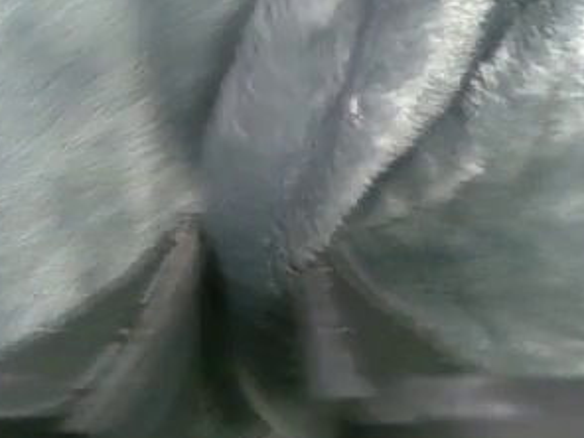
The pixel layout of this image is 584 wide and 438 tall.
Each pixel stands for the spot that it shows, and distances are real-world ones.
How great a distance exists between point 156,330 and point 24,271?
0.156 ft

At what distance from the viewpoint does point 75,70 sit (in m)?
0.129

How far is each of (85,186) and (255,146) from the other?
1.23 inches

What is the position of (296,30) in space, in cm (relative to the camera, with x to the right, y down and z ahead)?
(0.1, -2.9, 11.9)

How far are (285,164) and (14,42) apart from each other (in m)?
0.051

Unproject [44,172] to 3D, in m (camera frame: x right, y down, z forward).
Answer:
(-0.042, -0.008, 0.130)

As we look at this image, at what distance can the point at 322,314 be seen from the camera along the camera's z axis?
0.097 meters

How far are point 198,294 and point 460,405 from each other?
2.77 inches

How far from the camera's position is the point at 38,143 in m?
0.129

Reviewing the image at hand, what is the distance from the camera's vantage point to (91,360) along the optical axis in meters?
0.082

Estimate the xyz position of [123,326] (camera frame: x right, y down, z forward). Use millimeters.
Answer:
(-20, 12, 93)

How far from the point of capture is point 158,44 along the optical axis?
0.128 meters

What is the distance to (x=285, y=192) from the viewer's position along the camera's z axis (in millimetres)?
118

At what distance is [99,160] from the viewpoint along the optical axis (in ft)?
0.427

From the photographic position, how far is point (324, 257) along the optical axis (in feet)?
0.386

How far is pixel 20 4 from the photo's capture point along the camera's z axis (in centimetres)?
12.7

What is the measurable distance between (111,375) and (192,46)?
66mm

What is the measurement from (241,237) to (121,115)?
0.100 ft
